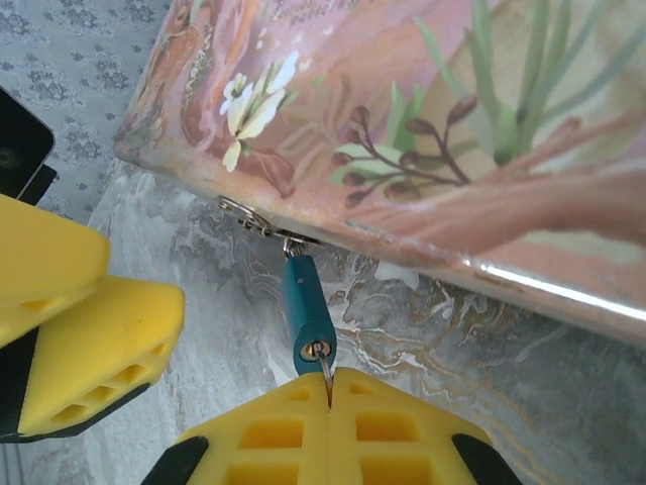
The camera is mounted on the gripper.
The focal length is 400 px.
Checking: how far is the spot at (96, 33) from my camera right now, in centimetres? 57.7
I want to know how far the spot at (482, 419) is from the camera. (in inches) 4.7
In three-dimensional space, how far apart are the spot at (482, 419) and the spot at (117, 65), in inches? 27.0
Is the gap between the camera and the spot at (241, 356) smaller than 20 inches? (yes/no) yes
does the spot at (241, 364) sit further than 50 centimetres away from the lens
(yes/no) no
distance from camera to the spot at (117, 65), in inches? 23.6
